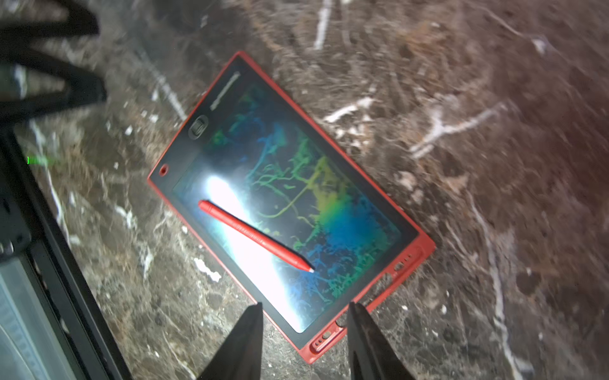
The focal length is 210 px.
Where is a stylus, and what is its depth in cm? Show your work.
Location: (210, 209)
Opposite edges: (199, 202), (313, 271)
Size in the image = √((313 - 199)² + (271 - 202)²) = 133 px
Physical size ≈ 12.0 cm
Distance = focal length · physical size / size in the image = 210 · 12.0 / 133 = 18.9 cm
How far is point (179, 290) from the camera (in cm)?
21.3
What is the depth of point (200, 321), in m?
0.209
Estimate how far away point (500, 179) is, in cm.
16.0
